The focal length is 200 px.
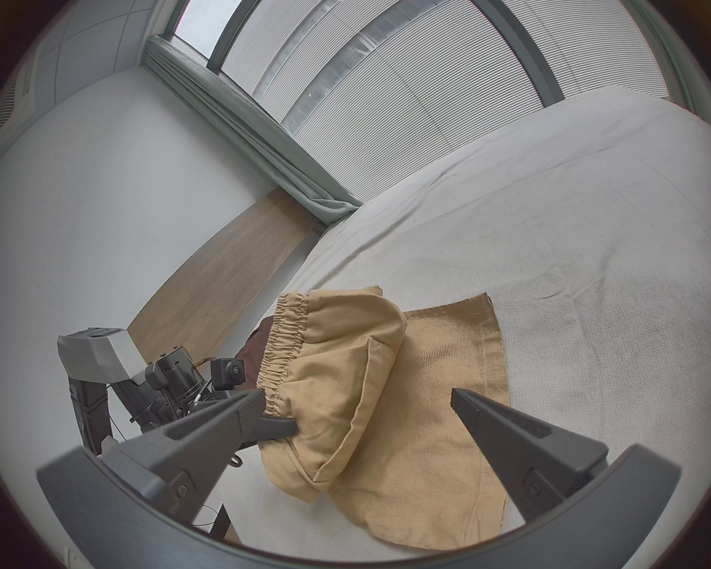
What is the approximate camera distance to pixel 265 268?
3.583 feet

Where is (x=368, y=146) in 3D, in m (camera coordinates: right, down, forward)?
(0.077, -0.802, 1.033)

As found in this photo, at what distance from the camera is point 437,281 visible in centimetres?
30.7

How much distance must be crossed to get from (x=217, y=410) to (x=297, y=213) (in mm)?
1452

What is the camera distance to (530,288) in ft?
0.604

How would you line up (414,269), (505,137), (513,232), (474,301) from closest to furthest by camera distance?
(474,301) < (513,232) < (414,269) < (505,137)

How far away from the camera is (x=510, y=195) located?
1.021 feet

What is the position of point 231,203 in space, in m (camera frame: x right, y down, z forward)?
(-0.765, -0.503, 1.078)

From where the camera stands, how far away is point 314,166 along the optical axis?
1.142 m

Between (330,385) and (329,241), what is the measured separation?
998 mm

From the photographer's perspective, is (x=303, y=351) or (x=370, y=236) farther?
(x=370, y=236)

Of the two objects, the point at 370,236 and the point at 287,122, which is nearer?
the point at 370,236

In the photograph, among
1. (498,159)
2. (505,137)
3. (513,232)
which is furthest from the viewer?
(505,137)

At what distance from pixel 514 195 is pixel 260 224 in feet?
4.061

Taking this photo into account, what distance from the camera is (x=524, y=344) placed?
0.505ft

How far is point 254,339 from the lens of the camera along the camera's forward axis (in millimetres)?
572

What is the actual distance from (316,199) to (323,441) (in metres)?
1.327

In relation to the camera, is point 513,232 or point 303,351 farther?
point 513,232

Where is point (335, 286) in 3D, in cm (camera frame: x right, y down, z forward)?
(-5.7, 0.6, 58.5)

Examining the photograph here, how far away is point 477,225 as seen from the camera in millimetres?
327

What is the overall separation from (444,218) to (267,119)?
1.267 m

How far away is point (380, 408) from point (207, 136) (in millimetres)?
1810

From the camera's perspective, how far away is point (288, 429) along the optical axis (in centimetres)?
12.7
